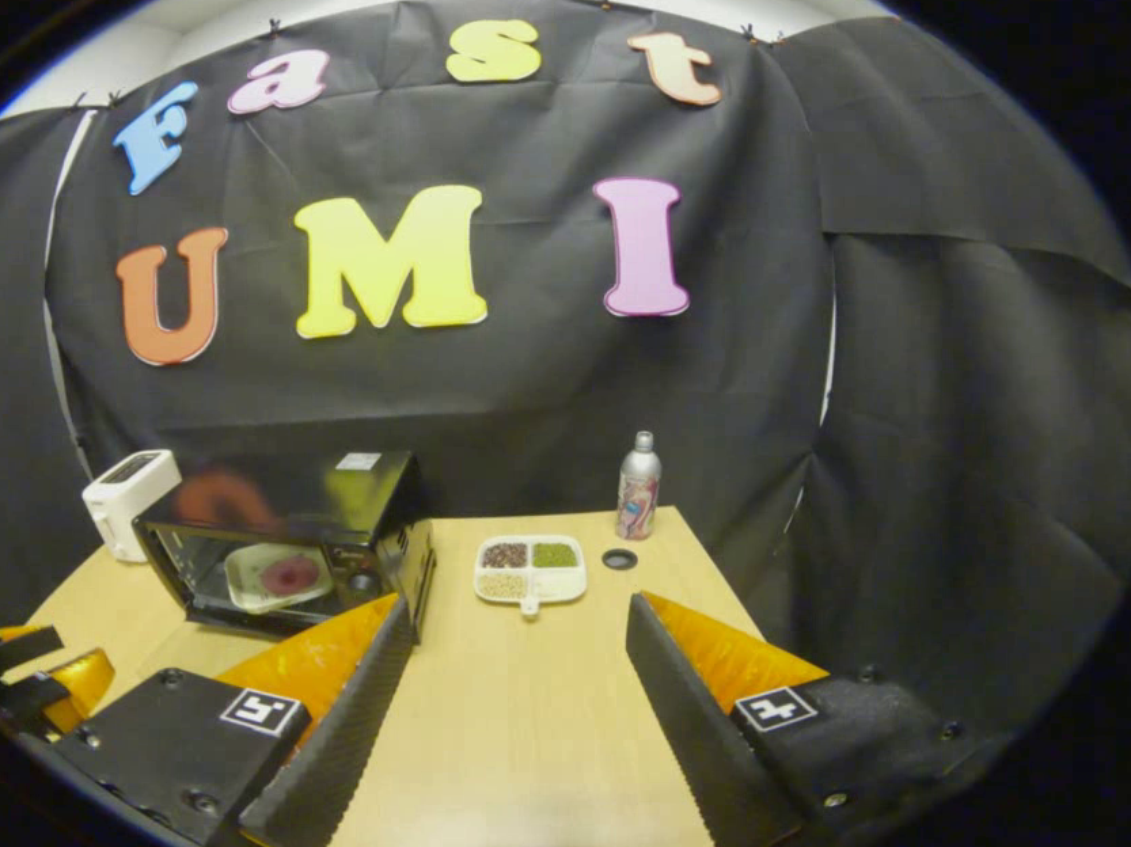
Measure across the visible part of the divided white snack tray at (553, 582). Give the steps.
True size ≈ 15.8 cm
Edges: (475, 570), (584, 570)
Apparent size = 584 − 475 = 109 px
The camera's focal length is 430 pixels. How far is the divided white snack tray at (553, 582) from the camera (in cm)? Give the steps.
Depth = focal length × true size ÷ apparent size = 430 × 15.8 ÷ 109 = 62.3 cm
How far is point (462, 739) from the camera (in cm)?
33.1
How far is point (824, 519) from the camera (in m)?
0.740
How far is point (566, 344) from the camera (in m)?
0.745
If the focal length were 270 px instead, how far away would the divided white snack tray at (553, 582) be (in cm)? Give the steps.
Depth = focal length × true size ÷ apparent size = 270 × 15.8 ÷ 109 = 39.1 cm
